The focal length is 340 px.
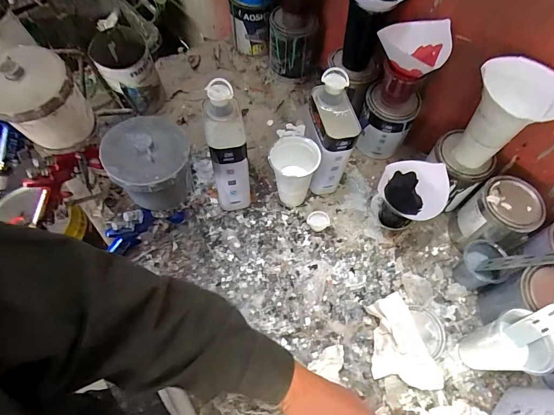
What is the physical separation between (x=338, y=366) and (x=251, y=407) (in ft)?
0.477

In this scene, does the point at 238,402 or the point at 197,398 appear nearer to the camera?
the point at 238,402

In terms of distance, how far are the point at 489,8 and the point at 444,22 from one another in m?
0.061

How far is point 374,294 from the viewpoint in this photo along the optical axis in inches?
23.39

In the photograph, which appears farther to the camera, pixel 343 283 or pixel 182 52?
pixel 182 52

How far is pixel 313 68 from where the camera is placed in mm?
785

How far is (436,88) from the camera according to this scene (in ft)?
2.023

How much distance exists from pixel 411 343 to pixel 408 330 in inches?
0.80

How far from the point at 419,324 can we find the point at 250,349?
33.8 centimetres

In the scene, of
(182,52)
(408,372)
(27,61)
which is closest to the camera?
(27,61)

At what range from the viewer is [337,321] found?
22.53 inches

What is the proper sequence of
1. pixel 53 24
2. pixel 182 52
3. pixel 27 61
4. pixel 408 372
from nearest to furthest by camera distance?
pixel 27 61 < pixel 408 372 < pixel 182 52 < pixel 53 24

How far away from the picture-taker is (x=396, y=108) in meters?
0.621

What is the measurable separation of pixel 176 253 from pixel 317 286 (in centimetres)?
25.8

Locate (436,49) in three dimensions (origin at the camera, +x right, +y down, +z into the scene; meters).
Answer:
(0.259, -0.257, 0.535)

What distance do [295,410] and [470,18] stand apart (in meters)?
0.595

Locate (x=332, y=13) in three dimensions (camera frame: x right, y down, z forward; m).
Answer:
(0.104, -0.363, 0.634)

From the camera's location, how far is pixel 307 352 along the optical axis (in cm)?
55.1

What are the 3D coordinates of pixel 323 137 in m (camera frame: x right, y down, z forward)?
(0.078, -0.115, 0.559)

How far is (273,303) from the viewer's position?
58.8 cm

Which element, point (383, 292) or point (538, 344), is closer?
point (538, 344)

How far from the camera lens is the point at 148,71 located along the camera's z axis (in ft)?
2.182

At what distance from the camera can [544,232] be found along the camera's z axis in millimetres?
548
